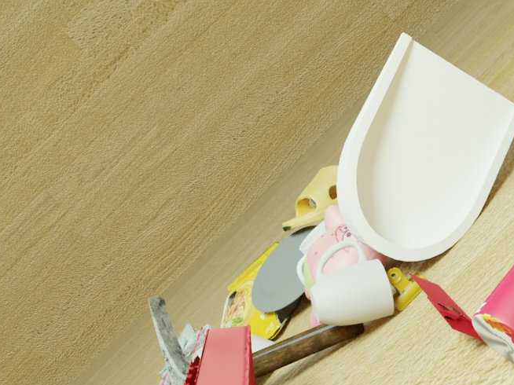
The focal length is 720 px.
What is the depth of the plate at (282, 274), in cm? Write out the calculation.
Opposite edges: (314, 227), (260, 311)
Physical size ~ 17.0 cm
Size in the image = sqrt((314 - 260)**2 + (311 - 227)**2) = 100 px
Distance = focal length * physical size / size in the image = 720 * 17.0 / 100 = 122.4 cm
